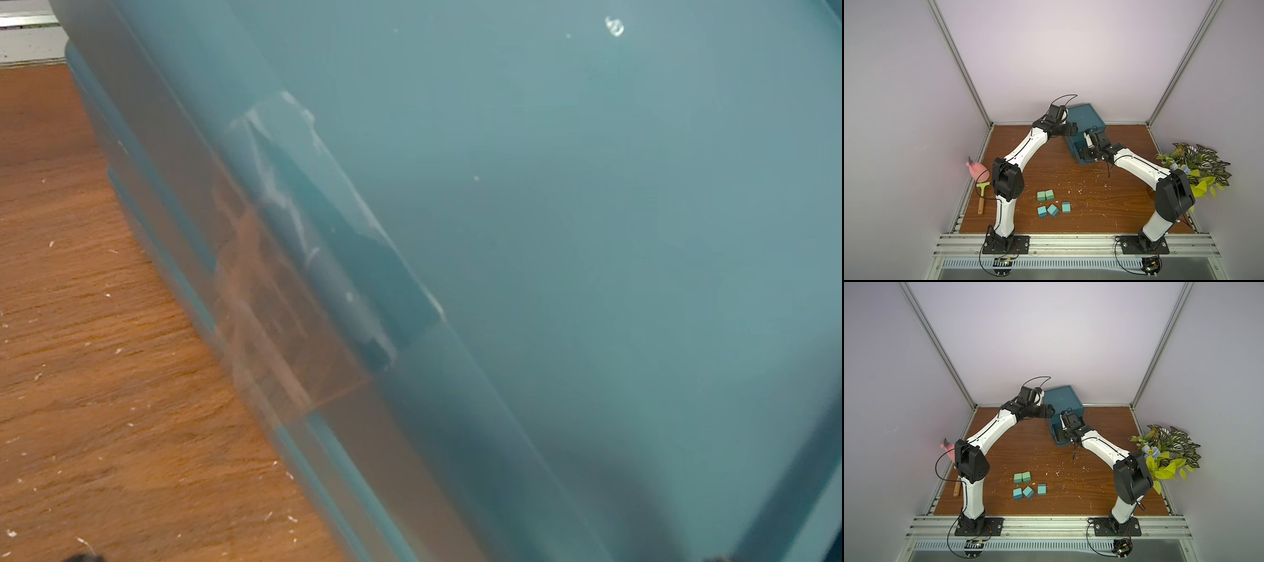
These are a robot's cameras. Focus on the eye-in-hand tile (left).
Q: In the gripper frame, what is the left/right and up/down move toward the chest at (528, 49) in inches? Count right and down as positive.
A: +1.0, -2.5
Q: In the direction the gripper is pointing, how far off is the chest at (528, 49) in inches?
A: 2.7
